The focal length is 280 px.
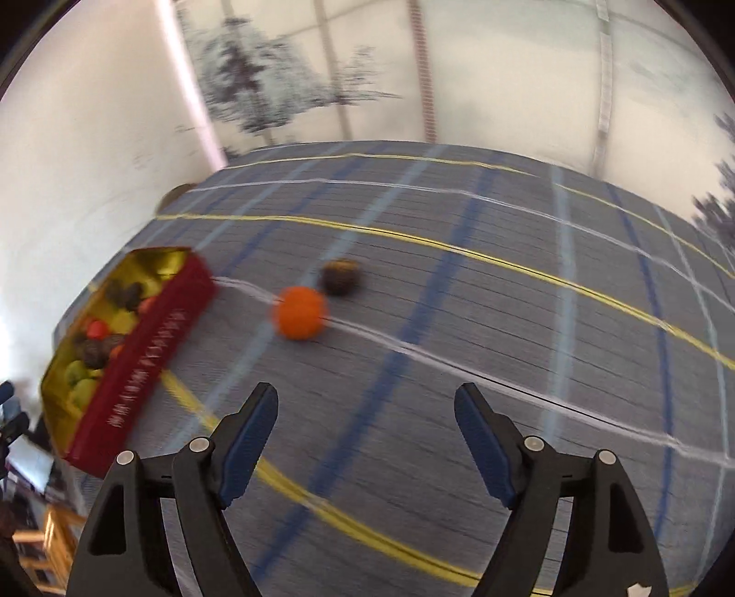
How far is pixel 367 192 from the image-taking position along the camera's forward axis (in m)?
0.331

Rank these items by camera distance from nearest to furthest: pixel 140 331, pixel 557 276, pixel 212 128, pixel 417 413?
pixel 417 413 < pixel 140 331 < pixel 557 276 < pixel 212 128

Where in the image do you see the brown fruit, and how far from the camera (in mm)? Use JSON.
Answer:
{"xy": [340, 276], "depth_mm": 210}

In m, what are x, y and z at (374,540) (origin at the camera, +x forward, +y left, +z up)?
(0.107, -0.004, -0.114)

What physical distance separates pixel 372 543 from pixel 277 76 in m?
1.480

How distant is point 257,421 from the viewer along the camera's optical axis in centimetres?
8.5

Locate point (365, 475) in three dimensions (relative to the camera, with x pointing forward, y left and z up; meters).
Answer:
(0.131, 0.000, -0.086)

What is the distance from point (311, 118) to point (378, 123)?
394 millimetres

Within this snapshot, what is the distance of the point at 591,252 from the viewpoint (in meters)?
0.208

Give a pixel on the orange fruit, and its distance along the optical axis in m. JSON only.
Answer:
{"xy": [300, 312], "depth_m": 0.181}

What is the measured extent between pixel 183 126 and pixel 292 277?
1.830 m

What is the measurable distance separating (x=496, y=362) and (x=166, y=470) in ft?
0.573

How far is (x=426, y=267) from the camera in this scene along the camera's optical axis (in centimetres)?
22.5

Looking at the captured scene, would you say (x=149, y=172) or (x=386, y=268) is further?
(x=149, y=172)

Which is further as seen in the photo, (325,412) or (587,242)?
(587,242)

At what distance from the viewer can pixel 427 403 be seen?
0.503 feet

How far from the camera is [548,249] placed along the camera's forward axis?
0.220m

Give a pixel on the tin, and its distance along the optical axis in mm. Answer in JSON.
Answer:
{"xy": [138, 358], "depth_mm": 169}

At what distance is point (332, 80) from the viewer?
848 mm

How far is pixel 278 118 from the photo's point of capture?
109.2cm
